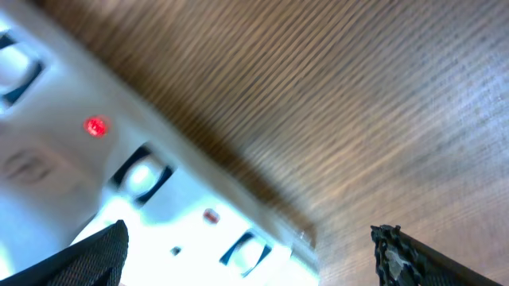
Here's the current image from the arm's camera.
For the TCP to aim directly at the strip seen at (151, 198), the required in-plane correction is 0.04 m left and 0.01 m up.
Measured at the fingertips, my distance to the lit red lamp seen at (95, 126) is 0.07 m.
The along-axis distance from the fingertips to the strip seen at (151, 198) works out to 0.01 m.
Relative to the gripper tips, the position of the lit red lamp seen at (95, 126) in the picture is higher.
